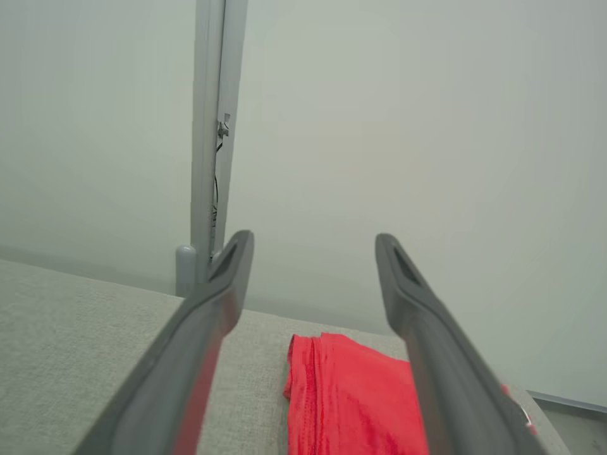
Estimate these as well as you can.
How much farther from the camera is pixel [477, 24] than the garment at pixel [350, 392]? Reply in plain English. Looks like 13.7 cm.
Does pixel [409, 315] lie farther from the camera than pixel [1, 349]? nope
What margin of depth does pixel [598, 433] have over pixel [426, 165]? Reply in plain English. It's 14.6 cm farther away.
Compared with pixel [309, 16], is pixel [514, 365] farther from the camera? yep
